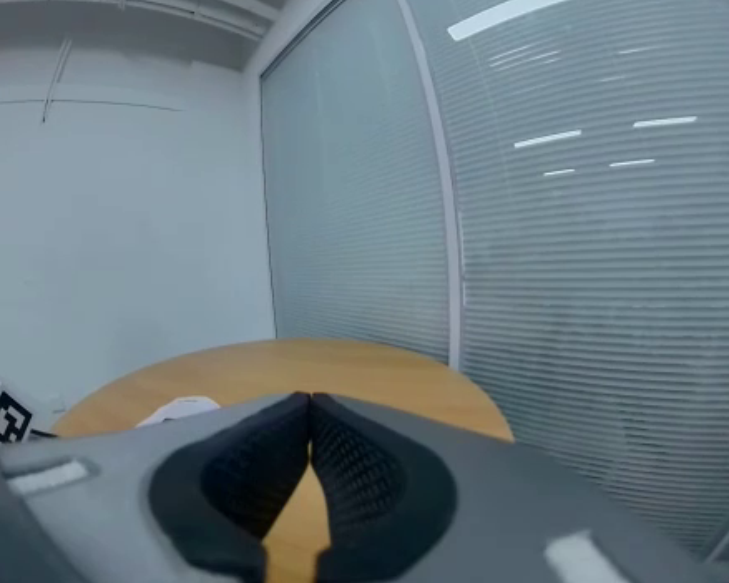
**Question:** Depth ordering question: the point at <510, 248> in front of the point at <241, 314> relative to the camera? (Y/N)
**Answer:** Y

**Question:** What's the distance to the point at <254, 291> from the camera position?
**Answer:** around 62.8 inches

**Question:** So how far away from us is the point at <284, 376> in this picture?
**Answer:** around 26.2 inches

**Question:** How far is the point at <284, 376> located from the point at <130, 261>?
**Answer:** around 47.1 inches

